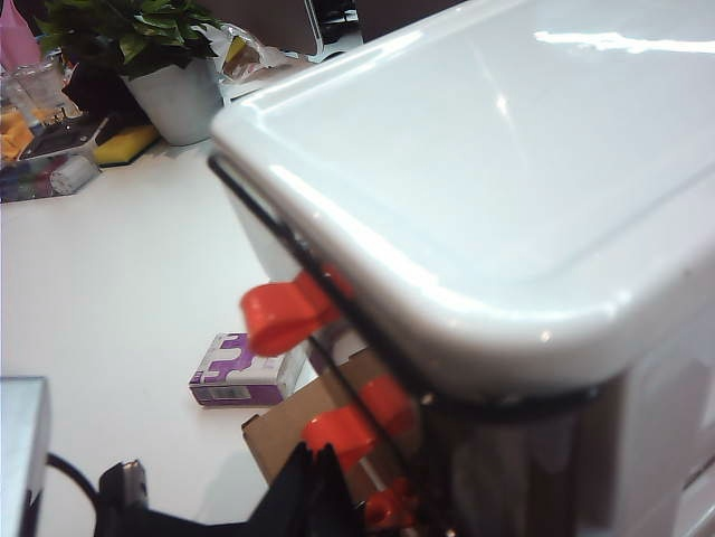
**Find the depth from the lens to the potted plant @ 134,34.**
about 74.5 cm

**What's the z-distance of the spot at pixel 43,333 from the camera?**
about 54.0 cm

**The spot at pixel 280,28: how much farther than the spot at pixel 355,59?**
about 101.2 cm

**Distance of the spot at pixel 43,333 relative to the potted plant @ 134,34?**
about 45.9 cm

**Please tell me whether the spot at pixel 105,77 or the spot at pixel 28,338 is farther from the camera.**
the spot at pixel 105,77

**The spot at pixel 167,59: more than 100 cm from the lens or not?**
no

